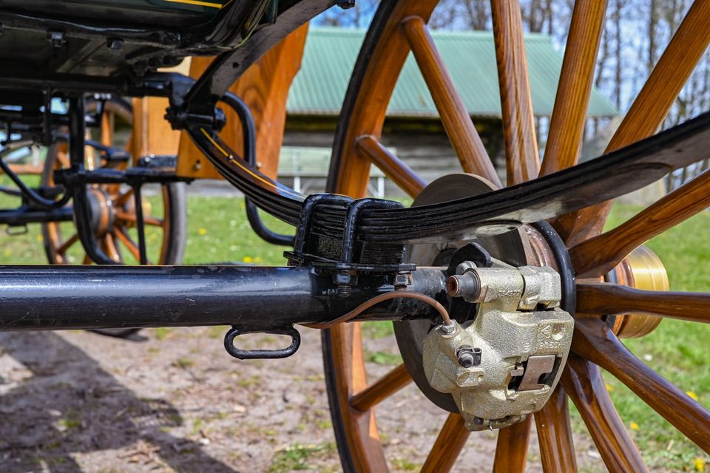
Query: The wooden wheel spoke seen at <448, 102> and the metal loop on axle: which one is nearer to the camera?
Options: the wooden wheel spoke | the metal loop on axle
Result: the metal loop on axle
Query: please estimate depth for the brake rotor
Options: 1.23 meters | 0.79 meters
Result: 1.23 meters
Query: Any idea how far the wooden wheel spoke seen at <448, 102> is from the metal loop on axle seen at <262, 352>?
Options: 0.71 meters | 0.30 meters | 0.46 meters | 0.20 meters
Result: 0.46 meters
